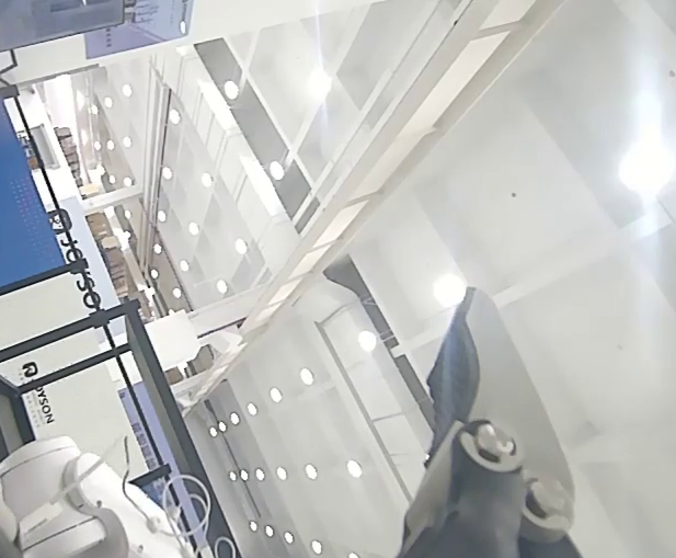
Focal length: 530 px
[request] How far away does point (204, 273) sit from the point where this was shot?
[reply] Roughly 6.35 m from the viewpoint.
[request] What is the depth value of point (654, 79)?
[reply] Somewhere near 4.54 m.
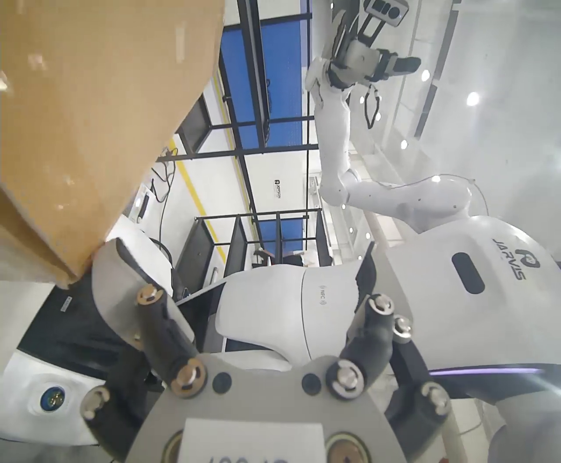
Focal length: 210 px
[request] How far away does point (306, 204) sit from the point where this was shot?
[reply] Roughly 3.83 m from the viewpoint.
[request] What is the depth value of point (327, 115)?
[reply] Somewhere near 0.47 m.
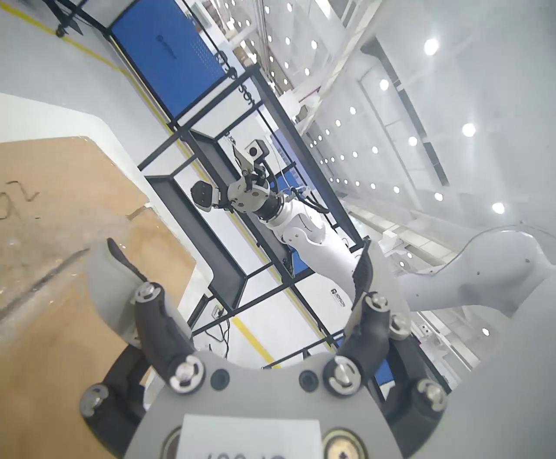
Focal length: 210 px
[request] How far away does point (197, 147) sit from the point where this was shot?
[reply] Roughly 0.79 m from the viewpoint.
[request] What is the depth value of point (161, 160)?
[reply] Somewhere near 2.23 m.
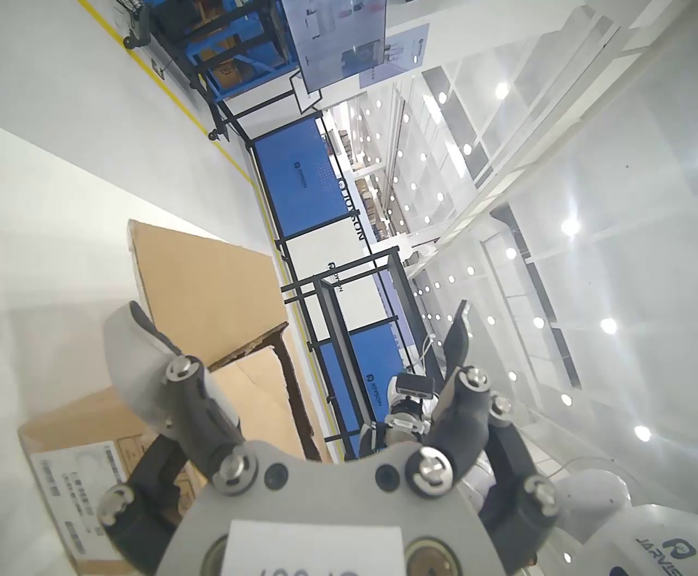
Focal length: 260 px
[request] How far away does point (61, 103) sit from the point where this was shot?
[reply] Roughly 0.99 m from the viewpoint.
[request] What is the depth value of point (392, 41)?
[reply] Somewhere near 2.60 m.
